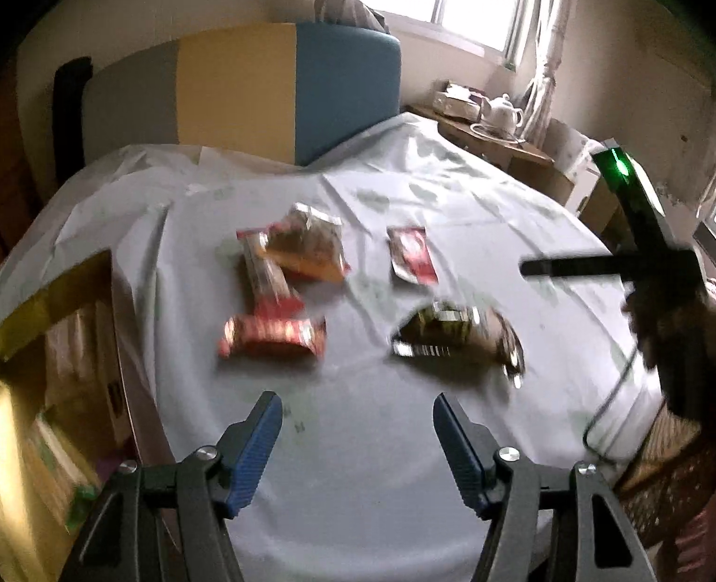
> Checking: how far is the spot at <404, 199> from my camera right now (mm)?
Somewhere near 427 mm.
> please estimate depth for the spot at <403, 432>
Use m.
0.184 m or so.
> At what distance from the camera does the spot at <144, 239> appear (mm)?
The camera is 294 mm from the spot at <144, 239>.
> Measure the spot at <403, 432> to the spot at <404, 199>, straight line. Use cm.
Looks like 34.4 cm.
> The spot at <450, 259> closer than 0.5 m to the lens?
yes
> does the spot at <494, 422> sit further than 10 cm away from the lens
yes
